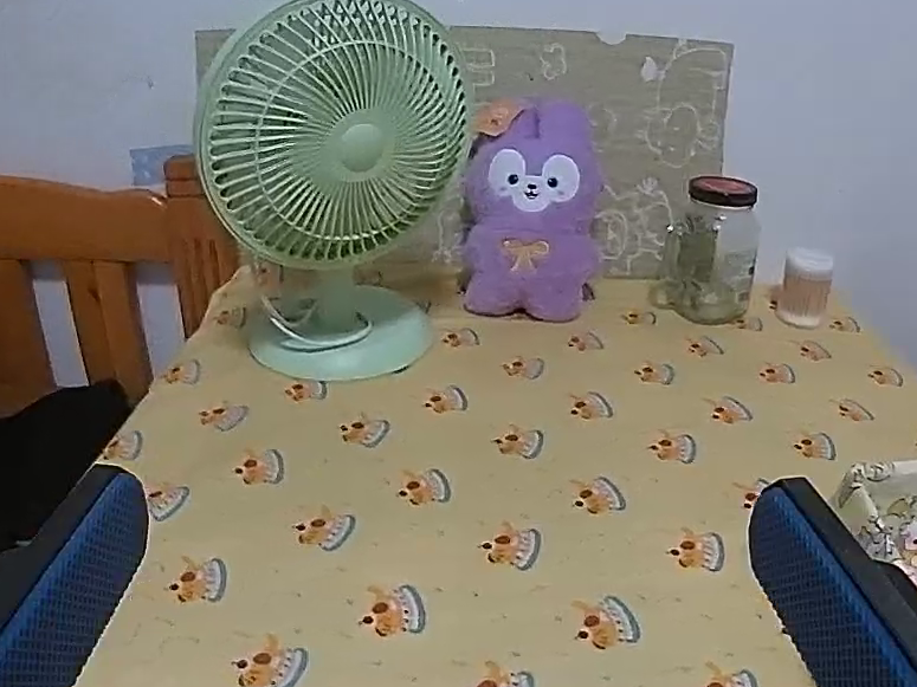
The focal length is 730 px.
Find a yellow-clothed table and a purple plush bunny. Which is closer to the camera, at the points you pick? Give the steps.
Yellow-clothed table: at (437, 503), depth ≈ 46.1 cm
Purple plush bunny: at (531, 213), depth ≈ 69.8 cm
Depths: 46.1 < 69.8
Answer: yellow-clothed table
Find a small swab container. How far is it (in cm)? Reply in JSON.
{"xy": [806, 287], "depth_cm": 68.9}
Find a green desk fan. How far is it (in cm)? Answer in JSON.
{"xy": [336, 183], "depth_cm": 50.9}
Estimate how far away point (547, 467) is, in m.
0.497
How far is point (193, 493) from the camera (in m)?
0.454
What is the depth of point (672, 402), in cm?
57.4
